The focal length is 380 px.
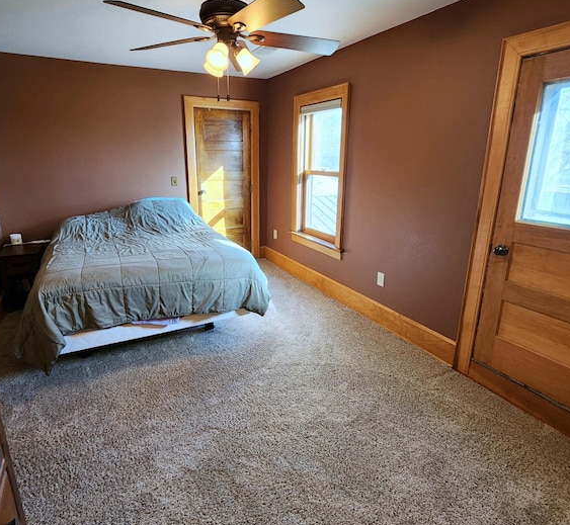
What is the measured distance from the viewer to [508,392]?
2300mm

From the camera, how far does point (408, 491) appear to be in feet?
5.43

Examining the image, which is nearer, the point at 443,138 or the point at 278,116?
the point at 443,138

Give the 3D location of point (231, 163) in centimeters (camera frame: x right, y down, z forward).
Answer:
(-68, -125, 482)

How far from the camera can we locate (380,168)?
3.15 meters

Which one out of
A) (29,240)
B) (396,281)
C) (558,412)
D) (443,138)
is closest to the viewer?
(558,412)

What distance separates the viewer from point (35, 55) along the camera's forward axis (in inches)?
142

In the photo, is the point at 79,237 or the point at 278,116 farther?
the point at 278,116

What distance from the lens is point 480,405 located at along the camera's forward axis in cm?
225

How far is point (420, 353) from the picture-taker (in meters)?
2.82

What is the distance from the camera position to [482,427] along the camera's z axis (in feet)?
6.76

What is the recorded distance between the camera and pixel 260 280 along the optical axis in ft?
9.69

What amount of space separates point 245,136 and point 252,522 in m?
4.27

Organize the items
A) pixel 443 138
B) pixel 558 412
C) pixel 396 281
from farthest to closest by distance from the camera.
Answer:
1. pixel 396 281
2. pixel 443 138
3. pixel 558 412

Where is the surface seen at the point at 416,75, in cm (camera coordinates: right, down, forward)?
(93, -132, 272)

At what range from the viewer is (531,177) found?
2.09m

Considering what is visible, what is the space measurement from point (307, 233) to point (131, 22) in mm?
2563

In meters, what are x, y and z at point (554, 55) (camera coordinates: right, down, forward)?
(1.33, -1.03, 1.92)

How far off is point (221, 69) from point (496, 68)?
1.57m

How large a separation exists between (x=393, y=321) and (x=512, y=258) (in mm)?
1139

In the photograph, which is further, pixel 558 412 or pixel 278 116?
pixel 278 116

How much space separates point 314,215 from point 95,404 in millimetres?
2919

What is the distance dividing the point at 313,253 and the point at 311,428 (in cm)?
240
